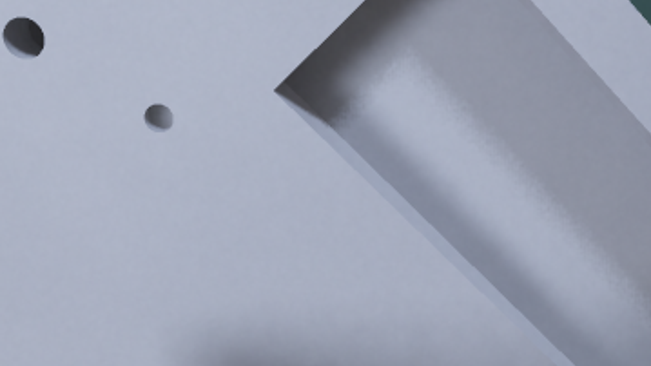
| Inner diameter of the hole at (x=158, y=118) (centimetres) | 0.6 |
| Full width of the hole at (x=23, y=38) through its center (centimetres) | 0.9 |
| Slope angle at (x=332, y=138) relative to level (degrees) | 86 |
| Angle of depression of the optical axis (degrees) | 69 |
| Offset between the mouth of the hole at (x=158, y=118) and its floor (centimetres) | 0.4 |
